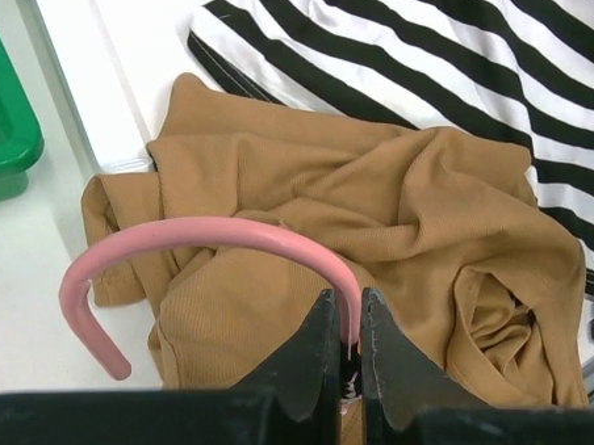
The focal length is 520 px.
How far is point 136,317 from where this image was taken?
0.30m

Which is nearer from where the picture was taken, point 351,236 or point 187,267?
point 187,267

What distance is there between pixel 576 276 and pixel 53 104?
352 mm

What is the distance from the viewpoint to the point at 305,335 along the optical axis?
0.351ft

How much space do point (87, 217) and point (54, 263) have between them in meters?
0.04

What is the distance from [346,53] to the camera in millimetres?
370

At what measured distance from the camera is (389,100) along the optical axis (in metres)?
0.36

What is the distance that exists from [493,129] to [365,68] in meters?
0.10

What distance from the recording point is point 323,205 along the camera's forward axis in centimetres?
32.1

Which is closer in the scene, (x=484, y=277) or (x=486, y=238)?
(x=486, y=238)

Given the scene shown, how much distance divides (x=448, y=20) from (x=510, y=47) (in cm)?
5.1

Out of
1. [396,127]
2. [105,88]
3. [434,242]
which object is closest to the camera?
[434,242]

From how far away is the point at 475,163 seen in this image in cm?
34.2

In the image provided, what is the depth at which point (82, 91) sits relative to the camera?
1.045 ft

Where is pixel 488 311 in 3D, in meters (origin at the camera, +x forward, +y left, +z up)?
(0.340, -0.131, -0.061)

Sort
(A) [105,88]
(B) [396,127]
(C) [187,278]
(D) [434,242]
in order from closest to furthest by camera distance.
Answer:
(C) [187,278], (D) [434,242], (A) [105,88], (B) [396,127]

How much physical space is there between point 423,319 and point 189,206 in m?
0.16

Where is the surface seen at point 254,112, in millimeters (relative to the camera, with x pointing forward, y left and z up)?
(342, 27, 72)

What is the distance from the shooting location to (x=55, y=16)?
13.12 inches

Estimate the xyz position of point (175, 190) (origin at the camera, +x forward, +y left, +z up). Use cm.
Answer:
(28.8, 6.5, 1.7)

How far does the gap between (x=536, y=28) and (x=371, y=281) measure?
241 millimetres

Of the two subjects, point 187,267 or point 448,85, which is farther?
point 448,85

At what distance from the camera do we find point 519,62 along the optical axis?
14.79 inches
